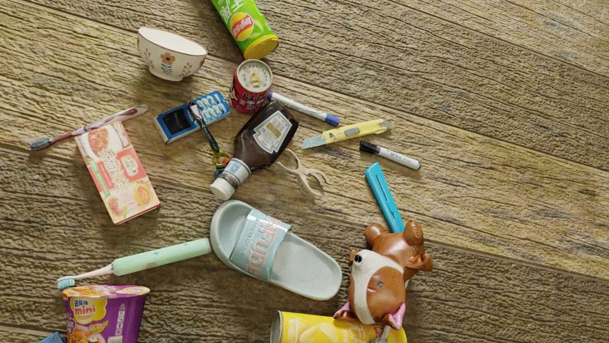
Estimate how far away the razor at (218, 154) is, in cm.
73.4
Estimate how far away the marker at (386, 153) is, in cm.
84.5
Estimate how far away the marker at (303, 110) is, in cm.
81.7
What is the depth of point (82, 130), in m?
0.694
